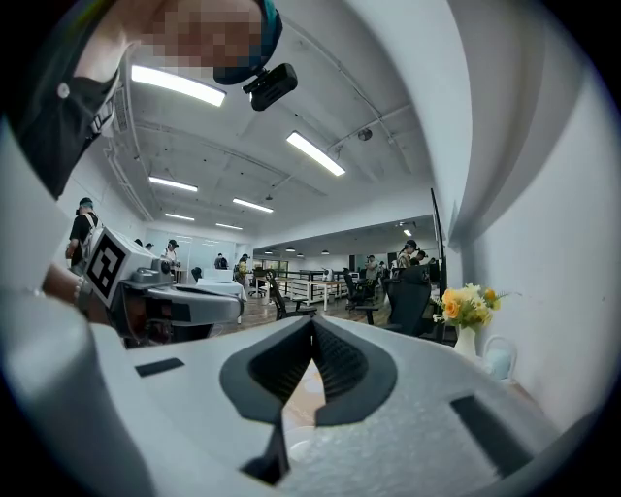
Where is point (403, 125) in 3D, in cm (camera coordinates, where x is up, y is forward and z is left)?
(172.8, 156.8, -134.8)

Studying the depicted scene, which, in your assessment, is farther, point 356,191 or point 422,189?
point 356,191

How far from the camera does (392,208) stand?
9.019 feet

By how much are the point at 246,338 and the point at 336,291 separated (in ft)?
14.815

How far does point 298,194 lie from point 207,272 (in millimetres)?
2910

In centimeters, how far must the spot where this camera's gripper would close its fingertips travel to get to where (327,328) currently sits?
2.8

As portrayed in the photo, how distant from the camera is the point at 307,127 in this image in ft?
6.343

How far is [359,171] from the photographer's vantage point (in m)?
2.803

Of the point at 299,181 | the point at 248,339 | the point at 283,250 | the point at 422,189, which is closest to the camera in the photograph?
the point at 248,339

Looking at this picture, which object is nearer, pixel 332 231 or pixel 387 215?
pixel 387 215

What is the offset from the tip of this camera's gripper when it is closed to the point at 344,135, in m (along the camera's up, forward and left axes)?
(1.752, 1.843, -0.539)

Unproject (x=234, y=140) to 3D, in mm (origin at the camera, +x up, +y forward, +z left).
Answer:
(1853, 2110, 1371)

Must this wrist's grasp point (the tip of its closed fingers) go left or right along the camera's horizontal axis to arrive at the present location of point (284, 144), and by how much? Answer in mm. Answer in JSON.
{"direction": "left", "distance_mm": 459}

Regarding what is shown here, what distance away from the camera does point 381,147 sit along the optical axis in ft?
6.858

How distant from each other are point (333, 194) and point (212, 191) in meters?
3.514

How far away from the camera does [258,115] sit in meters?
1.711

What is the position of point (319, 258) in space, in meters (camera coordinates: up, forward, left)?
(-0.472, 4.566, -0.276)

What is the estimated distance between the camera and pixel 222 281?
253.5 cm

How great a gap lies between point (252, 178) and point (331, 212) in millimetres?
2156

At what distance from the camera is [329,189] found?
3.546 meters

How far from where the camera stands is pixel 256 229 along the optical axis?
16.426ft

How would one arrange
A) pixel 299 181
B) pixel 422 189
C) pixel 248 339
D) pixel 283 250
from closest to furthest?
pixel 248 339, pixel 422 189, pixel 299 181, pixel 283 250

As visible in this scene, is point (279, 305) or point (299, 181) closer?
point (279, 305)

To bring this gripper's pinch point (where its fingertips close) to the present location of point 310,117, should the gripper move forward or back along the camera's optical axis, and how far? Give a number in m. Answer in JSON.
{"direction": "forward", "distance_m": 1.594}

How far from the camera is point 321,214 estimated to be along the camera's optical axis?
3.814m

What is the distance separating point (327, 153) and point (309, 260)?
3263 millimetres

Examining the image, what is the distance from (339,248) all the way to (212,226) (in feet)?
14.533
